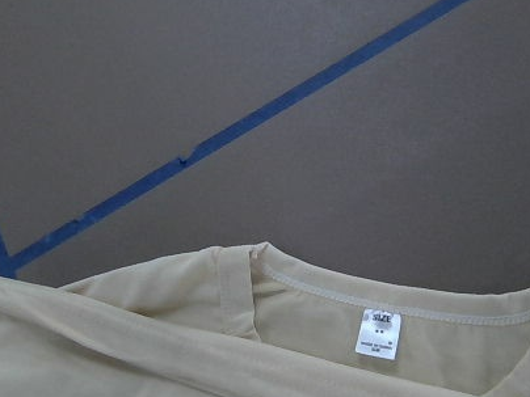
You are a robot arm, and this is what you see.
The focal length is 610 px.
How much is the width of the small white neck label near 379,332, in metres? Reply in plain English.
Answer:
The span of the small white neck label near 379,332 from edge to edge is 0.020m.
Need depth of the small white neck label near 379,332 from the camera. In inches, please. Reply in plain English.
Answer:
The small white neck label near 379,332 lies at roughly 12.6in from the camera.
